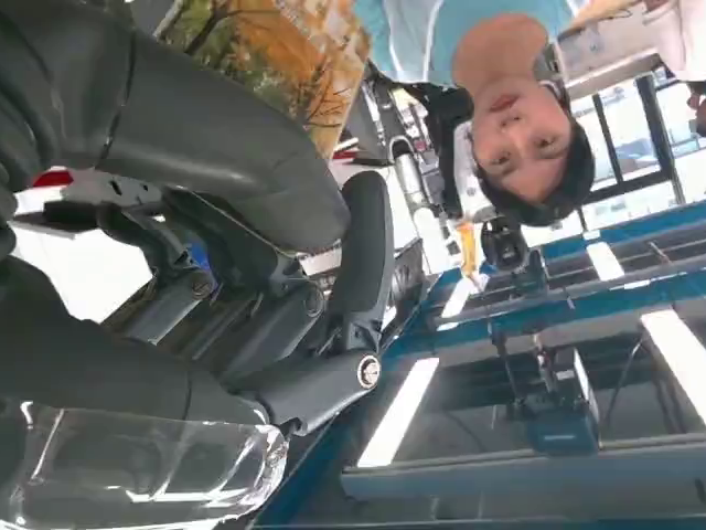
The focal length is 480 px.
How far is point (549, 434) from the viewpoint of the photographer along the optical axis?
1.934 meters

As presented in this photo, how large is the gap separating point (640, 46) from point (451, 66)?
206.2cm

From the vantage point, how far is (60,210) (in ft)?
4.247

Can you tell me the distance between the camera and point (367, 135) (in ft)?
11.202

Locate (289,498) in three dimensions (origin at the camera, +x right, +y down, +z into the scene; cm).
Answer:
(-34.6, 126.9, 256.4)

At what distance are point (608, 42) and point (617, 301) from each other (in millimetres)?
2508

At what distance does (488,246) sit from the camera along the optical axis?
6.639 feet

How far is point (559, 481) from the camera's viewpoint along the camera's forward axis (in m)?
2.095

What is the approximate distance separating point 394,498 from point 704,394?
5.359 feet

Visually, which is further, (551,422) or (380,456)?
(380,456)

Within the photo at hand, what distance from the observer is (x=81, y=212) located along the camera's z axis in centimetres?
126.9

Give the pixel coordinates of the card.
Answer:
(288, 50)

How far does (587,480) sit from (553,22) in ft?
6.439

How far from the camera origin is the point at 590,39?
2.416m

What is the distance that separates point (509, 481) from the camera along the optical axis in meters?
2.193

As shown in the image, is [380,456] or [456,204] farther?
[380,456]

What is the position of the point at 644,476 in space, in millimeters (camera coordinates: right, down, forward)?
(1193, 866, 1952)
